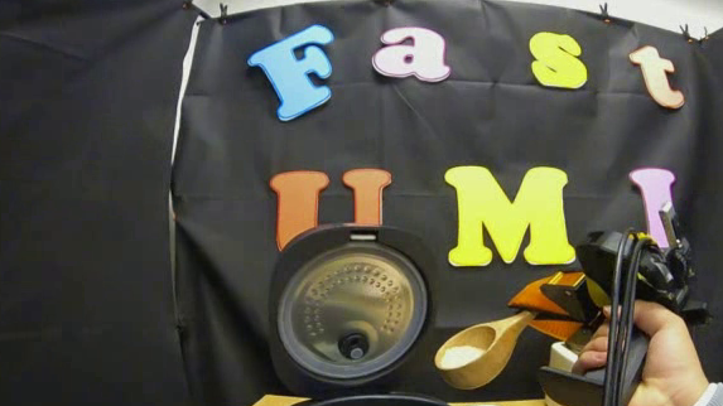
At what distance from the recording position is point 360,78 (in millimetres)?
1079

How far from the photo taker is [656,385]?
0.20 metres

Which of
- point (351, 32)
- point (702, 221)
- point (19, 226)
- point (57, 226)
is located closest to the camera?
point (19, 226)

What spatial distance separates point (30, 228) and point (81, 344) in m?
0.32

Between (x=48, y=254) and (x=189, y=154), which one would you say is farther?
(x=189, y=154)

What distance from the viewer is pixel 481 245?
3.087 feet

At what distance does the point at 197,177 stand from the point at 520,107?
887 millimetres

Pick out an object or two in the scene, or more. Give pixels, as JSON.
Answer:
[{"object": "wooden spoon", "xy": [482, 349]}]

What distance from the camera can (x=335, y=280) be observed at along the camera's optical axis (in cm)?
47.7

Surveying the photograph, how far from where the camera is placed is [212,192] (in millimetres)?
1017

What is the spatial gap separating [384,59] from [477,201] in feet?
1.70

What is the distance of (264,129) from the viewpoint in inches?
41.99

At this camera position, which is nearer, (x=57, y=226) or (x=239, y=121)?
(x=57, y=226)

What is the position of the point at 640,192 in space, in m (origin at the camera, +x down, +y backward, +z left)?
(-0.073, -0.902, -0.742)

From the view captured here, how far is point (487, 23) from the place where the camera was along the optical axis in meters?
1.08

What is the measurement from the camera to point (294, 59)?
3.644 ft

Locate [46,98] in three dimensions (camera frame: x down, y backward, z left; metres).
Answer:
(-0.319, -0.690, 0.708)

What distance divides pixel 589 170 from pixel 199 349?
116.8cm
